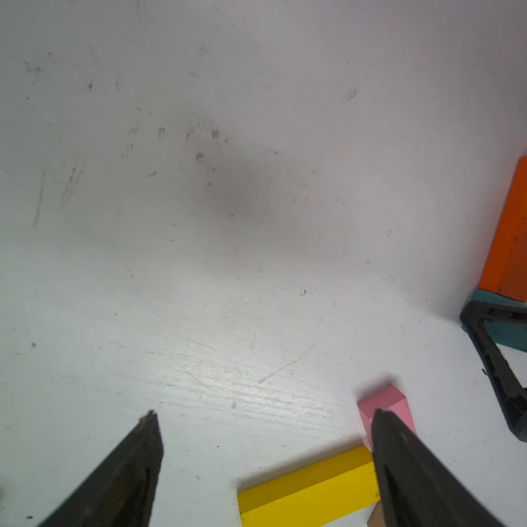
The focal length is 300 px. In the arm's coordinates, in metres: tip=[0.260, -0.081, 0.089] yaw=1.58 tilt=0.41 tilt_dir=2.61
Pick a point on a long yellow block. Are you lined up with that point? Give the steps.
Long yellow block: pixel (306, 488)
Going straight down, the gripper lands at: (244, 334)
Offset right in the image ≈ 0.036 m
Offset up in the image ≈ -0.093 m
Image right, in the arm's axes = (cos(yaw), sin(yaw)) = (cos(1.58), sin(1.58)) = (-0.009, 1.000)
Image up, in the arm's axes = (-sin(yaw), cos(yaw)) = (-1.000, -0.009)
Move = offset right × image right + offset up × image up = 0.036 × (-0.009, 1.000) + (-0.093) × (-1.000, -0.009) = (0.093, 0.037) m
New position = tip + move = (0.260, -0.081) + (0.093, 0.037) = (0.353, -0.044) m
Length of the move = √(0.093² + 0.037²) = 0.100 m
Lined up (within 0.02 m)? 0.100 ≥ 0.02, so no
